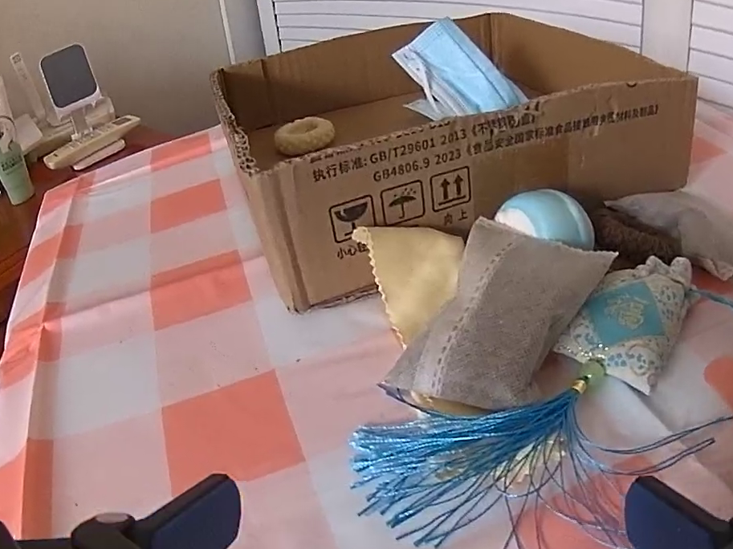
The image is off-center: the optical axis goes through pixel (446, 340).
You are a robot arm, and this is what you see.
What is the position of the cream scrunchie expressed in the camera frame? Axes: x forward, y left, z up. Answer in mm.
(384, 87, 139)
How is the blue face mask positioned relative to the camera? Give its x, y, z in mm, where the axes are x forward, y left, z up.
(378, -20, 175)
Determine the vector, in mm, from the camera's origin to the blue plush ball, with components along x forward, y left, z up.
(257, -52, 55)
